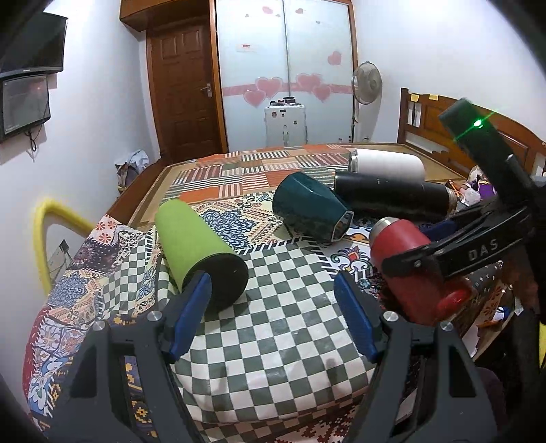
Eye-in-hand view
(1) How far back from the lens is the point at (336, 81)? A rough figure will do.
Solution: roughly 1.9 meters
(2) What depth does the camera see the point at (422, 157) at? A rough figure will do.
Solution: roughly 1.2 meters
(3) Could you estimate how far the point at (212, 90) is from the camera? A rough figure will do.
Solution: roughly 2.2 meters
